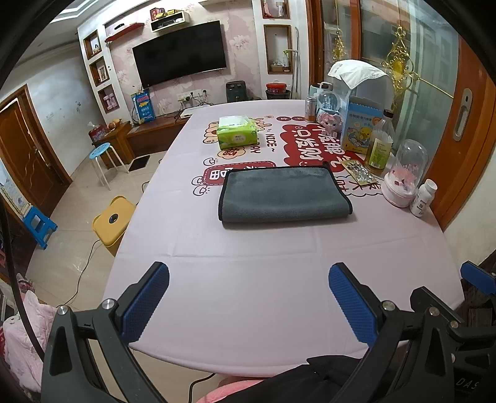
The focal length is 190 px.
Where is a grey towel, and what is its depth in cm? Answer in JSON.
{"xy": [284, 193], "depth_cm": 45.2}
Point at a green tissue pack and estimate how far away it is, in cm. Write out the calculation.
Position in the image: (237, 131)
Edges: (216, 134), (257, 128)
Apparent size = √((257 - 216)² + (134 - 128)²) = 41 px
Actual size ≈ 13.7 cm
Distance = focal length · actual size / apparent size = 190 · 13.7 / 41 = 63.5 cm
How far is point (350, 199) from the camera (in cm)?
43.7
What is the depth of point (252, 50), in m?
1.604
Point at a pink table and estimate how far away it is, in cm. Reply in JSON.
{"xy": [248, 279], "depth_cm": 33.8}
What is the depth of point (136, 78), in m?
1.727
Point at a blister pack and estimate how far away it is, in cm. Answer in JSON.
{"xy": [359, 172], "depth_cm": 49.5}
